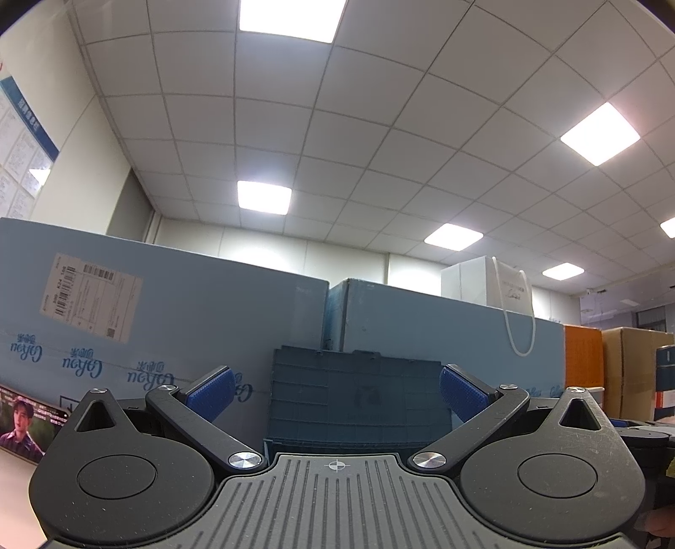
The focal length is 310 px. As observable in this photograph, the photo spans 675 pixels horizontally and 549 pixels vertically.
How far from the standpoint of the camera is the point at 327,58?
151.2 cm

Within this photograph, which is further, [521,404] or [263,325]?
[263,325]

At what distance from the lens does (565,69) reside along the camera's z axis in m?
1.15

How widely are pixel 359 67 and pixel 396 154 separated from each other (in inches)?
35.98

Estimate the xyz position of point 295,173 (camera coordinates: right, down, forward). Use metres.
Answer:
(-0.408, -1.106, 2.786)

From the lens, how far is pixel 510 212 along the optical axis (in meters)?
2.90

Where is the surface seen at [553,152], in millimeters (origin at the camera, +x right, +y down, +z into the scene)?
(1697, -1102, 1884)

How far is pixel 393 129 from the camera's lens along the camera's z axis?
82.21 inches

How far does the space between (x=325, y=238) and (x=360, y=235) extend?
1.581 feet

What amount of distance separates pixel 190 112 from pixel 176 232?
88.17 inches

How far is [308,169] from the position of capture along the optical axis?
2.73m

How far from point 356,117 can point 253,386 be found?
218.2cm

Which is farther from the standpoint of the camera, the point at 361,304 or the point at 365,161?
the point at 365,161

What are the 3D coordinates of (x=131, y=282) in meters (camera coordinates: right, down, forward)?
(-0.219, -0.010, 0.281)

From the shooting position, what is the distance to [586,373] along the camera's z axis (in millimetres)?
511

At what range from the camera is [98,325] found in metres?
0.26

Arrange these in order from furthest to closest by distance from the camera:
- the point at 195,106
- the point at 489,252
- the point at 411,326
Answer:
1. the point at 489,252
2. the point at 195,106
3. the point at 411,326

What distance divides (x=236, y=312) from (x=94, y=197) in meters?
2.89

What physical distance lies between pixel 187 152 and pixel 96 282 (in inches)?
110.92

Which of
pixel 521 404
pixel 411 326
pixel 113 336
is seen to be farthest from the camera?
pixel 411 326

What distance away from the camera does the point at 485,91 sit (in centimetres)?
155.2

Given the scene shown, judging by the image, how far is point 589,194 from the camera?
2215 millimetres

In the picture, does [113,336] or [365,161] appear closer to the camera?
[113,336]
